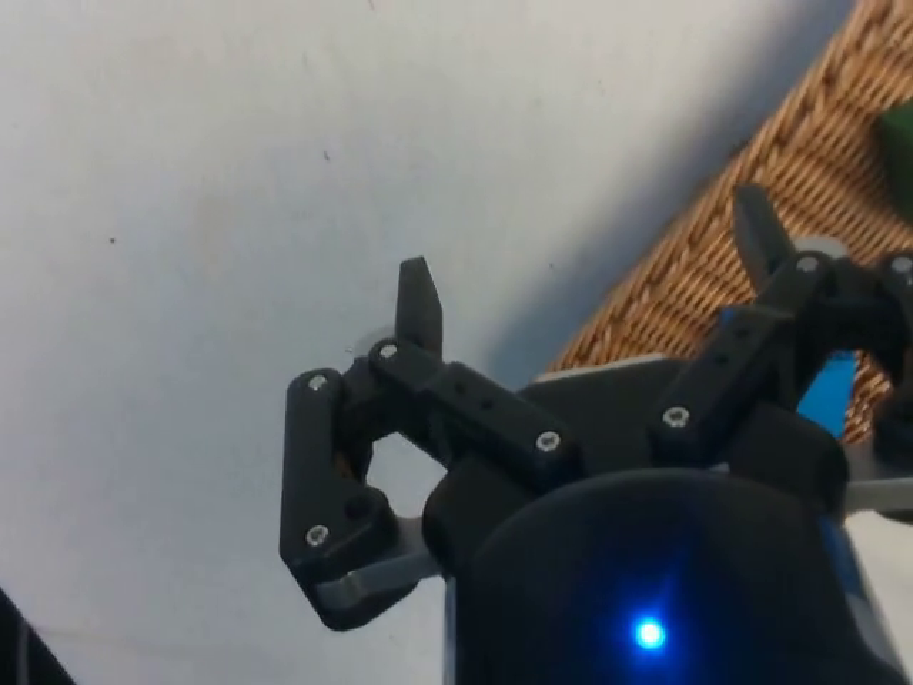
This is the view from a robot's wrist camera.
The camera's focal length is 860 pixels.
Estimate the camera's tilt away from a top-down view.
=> 36°
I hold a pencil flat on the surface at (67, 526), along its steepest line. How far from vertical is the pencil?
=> 90°
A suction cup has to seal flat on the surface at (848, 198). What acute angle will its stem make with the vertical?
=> 2°
